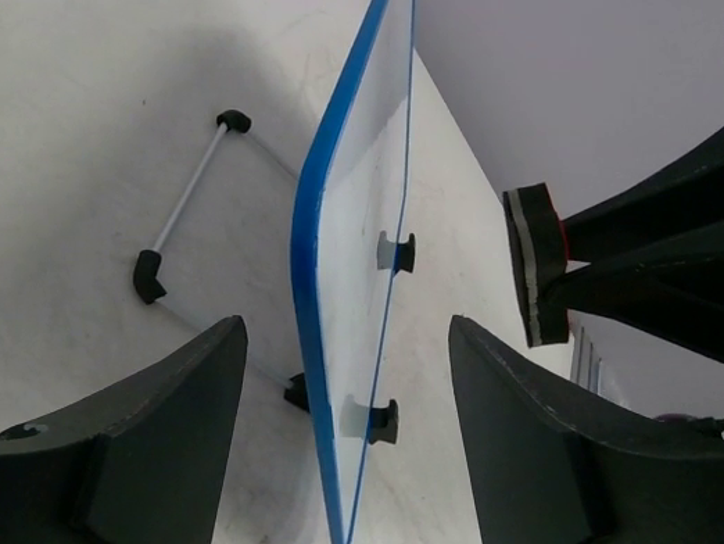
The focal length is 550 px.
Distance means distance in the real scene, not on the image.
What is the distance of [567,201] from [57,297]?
70.7 cm

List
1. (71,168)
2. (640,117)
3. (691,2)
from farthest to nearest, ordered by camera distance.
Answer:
1. (640,117)
2. (691,2)
3. (71,168)

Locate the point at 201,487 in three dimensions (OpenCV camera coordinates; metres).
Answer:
(-0.031, 0.042, 0.105)

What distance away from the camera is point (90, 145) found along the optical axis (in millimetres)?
267

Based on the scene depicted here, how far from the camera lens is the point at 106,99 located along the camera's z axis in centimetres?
28.6

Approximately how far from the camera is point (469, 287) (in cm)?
56.7

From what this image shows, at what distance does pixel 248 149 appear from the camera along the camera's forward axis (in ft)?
1.204

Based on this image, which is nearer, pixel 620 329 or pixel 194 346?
pixel 194 346

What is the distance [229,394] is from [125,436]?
0.057m

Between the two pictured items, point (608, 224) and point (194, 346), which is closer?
point (194, 346)

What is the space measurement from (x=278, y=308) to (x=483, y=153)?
55.7 centimetres

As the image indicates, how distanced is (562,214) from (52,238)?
0.704 m

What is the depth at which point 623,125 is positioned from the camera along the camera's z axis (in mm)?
716

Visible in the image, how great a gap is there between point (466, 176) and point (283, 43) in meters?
0.324

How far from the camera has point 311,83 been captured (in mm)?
473

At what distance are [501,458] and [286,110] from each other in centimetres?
37.3

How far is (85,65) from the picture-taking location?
0.929 feet

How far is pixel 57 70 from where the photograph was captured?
269mm

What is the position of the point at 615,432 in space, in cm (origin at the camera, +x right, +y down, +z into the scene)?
(3.4, 2.1, 7.3)

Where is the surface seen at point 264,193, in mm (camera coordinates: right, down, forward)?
(-65, -52, 362)

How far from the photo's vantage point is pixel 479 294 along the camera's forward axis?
57.9 cm

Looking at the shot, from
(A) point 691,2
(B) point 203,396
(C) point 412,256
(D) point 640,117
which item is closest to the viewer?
(B) point 203,396

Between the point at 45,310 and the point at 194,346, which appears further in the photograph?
the point at 45,310
